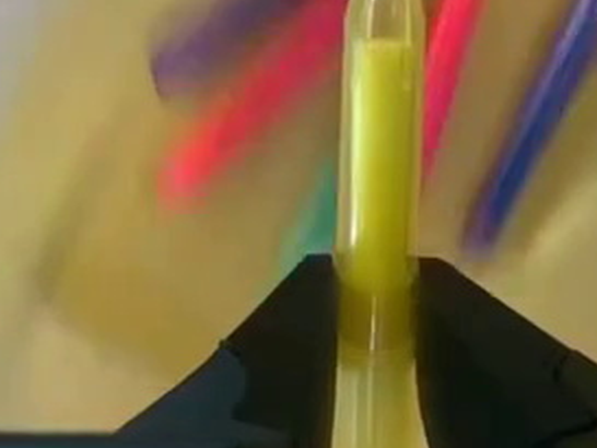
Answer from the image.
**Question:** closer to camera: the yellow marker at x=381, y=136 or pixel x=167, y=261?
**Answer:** yellow marker at x=381, y=136

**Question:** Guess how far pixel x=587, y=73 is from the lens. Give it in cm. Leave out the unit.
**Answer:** 17.7

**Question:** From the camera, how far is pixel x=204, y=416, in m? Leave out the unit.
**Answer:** 0.061

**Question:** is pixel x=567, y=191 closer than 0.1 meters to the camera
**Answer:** no

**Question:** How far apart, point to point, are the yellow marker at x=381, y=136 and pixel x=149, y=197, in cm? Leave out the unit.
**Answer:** 10.2

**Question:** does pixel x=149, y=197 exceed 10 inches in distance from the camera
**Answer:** no

